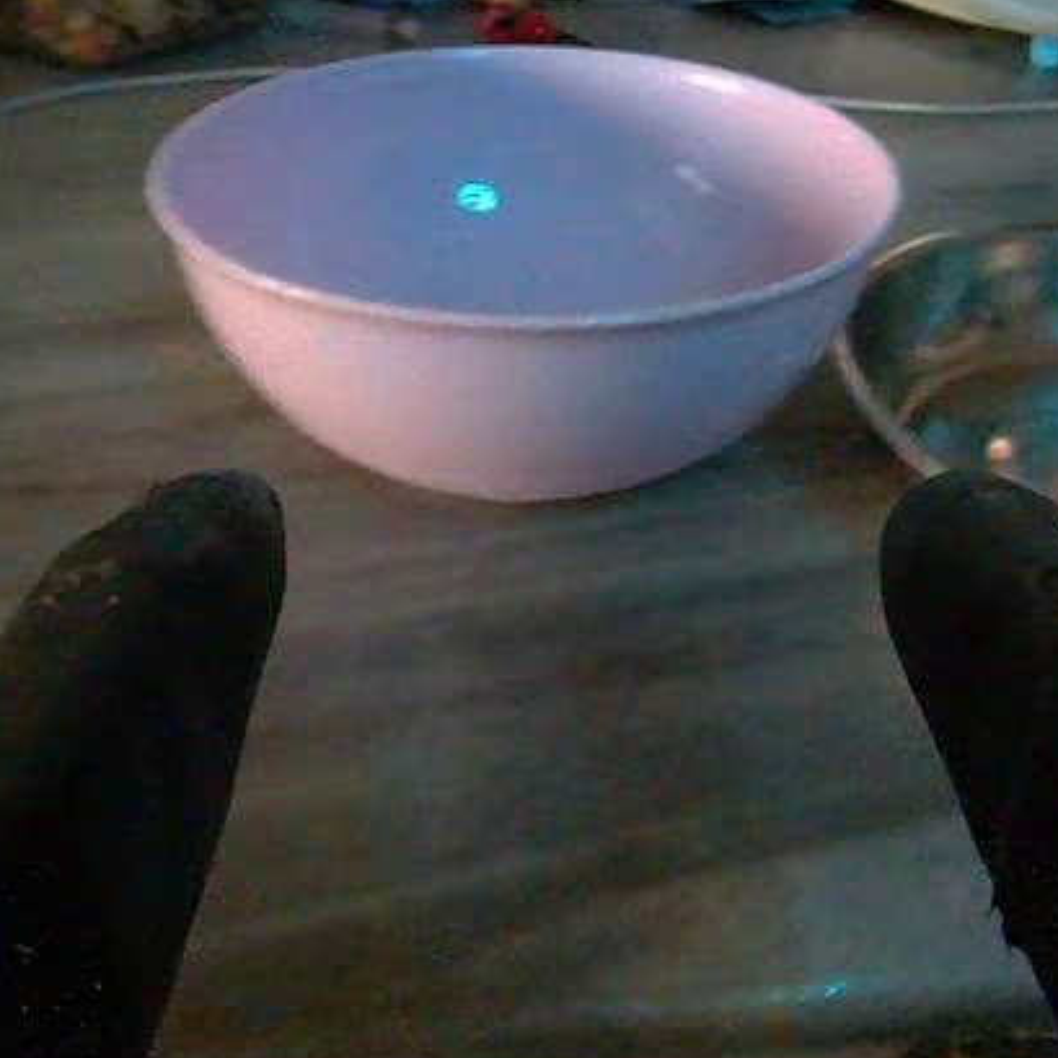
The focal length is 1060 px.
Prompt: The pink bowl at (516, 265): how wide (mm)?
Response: About 113 mm.

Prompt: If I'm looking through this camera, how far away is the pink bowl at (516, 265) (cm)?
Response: Roughly 24.9 cm from the viewpoint.

